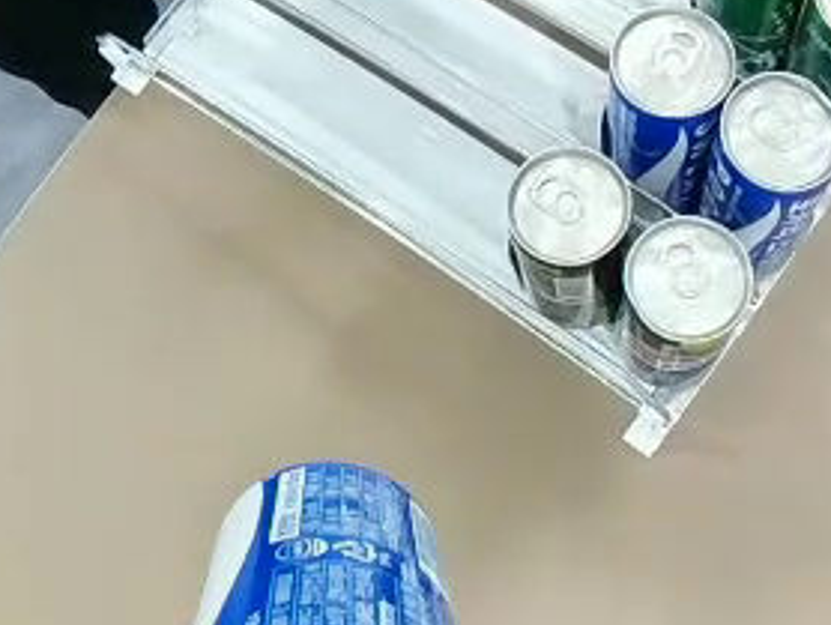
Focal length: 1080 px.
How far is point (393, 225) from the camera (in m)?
0.561
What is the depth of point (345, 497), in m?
0.195
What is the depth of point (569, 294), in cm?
46.1
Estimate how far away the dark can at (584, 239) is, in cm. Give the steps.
Actual span: about 4.6 cm
Endpoints: (512, 239), (626, 239)
Span in the image = 626 - 512 = 114 px
Depth = focal length * actual span / span in the image = 1080 * 4.6 / 114 = 43.6 cm
